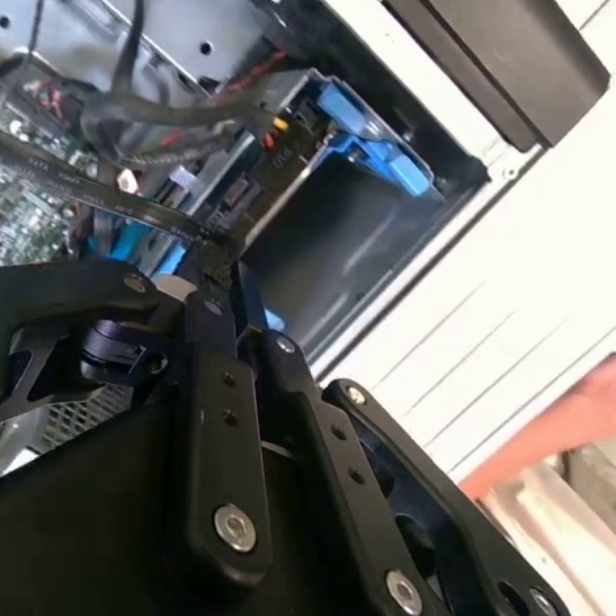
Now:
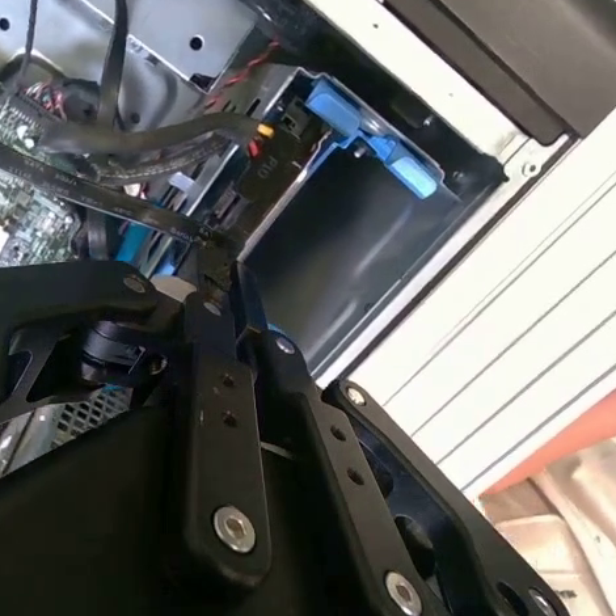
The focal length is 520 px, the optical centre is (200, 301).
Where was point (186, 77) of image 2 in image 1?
[194, 79]
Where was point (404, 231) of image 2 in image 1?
[391, 231]
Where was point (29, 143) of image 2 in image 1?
[23, 138]
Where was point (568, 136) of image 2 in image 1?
[541, 145]
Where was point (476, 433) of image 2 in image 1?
[432, 443]
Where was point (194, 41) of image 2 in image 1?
[204, 46]
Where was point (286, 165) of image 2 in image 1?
[296, 158]
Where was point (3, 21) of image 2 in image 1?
[4, 19]
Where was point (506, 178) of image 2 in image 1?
[489, 179]
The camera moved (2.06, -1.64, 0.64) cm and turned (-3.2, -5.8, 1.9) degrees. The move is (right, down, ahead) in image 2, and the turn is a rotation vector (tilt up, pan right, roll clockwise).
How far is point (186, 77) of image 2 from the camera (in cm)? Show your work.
In image 1: (194, 79)
Lens distortion: small
Without the rotation = (194, 79) rotated by (3.2, 5.8, -1.9) degrees = (239, 42)
Shift in x = 239 - 186 = 53 px
Pixels from centre = 239 - 200 = 39 px
Depth = (focal length * move right - pixels from centre * move ahead) / shift = (520 * 2.06 - 39 * 0.64) / 53 = (1071.2 - 24.96) / 53 = 1046.24 / 53 = 19.7 cm
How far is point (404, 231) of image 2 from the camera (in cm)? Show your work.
In image 1: (391, 231)
Lens distortion: small
Without the rotation = (391, 231) rotated by (3.2, 5.8, -1.9) degrees = (452, 190)
Shift in x = 452 - 404 = 48 px
Pixels from centre = 452 - 200 = 252 px
Depth = (focal length * move right - pixels from centre * move ahead) / shift = (520 * 2.06 - 252 * 0.64) / 48 = (1071.2 - 161.28) / 48 = 909.92 / 48 = 19.0 cm
